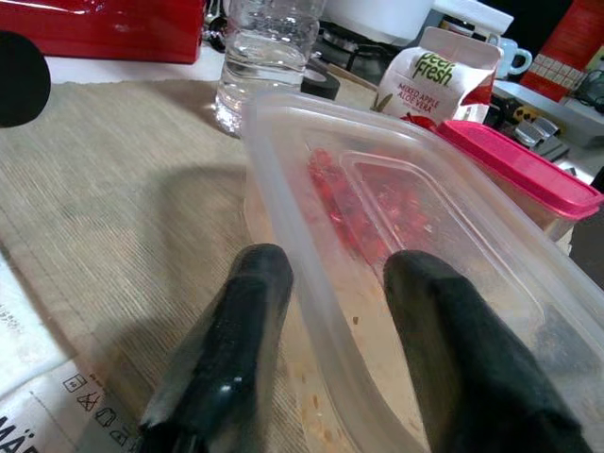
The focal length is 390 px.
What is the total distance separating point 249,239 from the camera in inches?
7.72

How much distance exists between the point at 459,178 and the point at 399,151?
0.038m

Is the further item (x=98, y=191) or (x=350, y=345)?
(x=98, y=191)

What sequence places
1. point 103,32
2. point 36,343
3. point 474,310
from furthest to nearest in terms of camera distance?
point 103,32 > point 36,343 > point 474,310

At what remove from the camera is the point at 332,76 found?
45.7 cm

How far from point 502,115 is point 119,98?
542 mm

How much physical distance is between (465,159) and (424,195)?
35 millimetres

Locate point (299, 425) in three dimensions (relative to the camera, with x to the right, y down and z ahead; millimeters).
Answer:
(-2, 64, 124)

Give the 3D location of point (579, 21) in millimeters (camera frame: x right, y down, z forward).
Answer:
(613, -463, 846)

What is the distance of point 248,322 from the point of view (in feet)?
0.212

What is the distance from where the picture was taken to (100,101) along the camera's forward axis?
27.9 cm

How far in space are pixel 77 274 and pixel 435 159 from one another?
196 millimetres

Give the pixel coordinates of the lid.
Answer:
(415, 202)

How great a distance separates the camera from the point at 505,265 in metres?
0.184

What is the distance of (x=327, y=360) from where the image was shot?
94 millimetres

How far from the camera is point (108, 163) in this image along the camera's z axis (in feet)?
0.715

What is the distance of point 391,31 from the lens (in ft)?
1.841

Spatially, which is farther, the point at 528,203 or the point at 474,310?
the point at 528,203
